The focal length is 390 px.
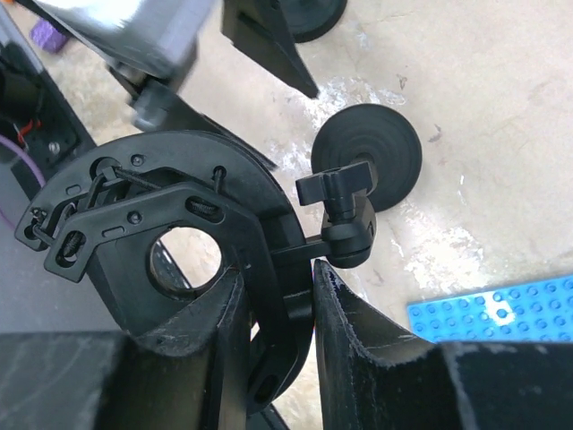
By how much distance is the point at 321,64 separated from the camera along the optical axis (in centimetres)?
46.0

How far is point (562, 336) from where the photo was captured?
36.5 centimetres

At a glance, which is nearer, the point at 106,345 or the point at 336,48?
the point at 106,345

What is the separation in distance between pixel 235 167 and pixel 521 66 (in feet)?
1.35

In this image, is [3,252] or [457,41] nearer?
[457,41]

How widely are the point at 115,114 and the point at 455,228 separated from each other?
0.45m

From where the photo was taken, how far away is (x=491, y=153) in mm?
407

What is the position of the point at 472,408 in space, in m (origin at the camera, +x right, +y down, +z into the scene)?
(0.015, 0.016, 0.031)

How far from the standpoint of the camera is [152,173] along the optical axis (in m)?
0.12

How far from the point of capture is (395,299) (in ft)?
1.39

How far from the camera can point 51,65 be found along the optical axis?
56.0 centimetres

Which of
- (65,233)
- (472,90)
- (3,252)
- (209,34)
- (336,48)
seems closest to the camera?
(65,233)

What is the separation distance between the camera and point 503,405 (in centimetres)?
3.2

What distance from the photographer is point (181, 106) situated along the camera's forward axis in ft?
0.60

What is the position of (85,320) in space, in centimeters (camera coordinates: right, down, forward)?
(-26.9, 14.1, 51.4)

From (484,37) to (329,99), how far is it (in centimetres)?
17.6

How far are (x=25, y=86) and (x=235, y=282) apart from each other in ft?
1.84

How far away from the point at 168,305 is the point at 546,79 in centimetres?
43.4

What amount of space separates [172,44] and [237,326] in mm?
88

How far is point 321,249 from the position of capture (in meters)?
0.13

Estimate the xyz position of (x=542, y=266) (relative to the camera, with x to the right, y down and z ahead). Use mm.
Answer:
(259, 52, 389)

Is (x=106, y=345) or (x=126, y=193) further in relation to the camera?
(x=126, y=193)

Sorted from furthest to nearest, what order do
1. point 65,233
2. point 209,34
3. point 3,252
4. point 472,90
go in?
point 3,252 → point 209,34 → point 472,90 → point 65,233
